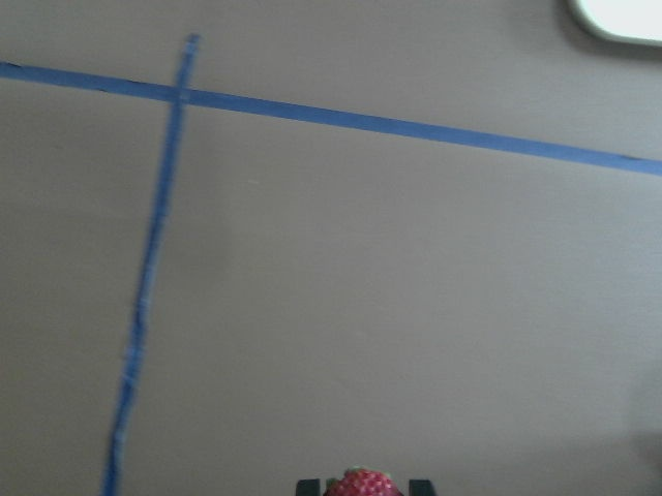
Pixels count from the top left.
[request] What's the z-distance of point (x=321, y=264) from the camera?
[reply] Looks like 30.7 centimeters.
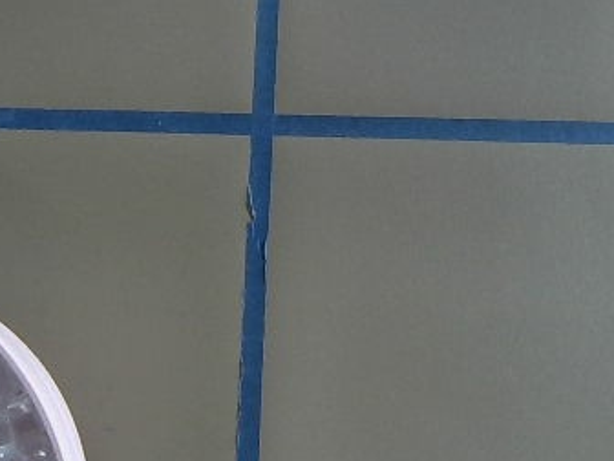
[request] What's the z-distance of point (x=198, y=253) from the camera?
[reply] Looks like 38.5 centimeters.
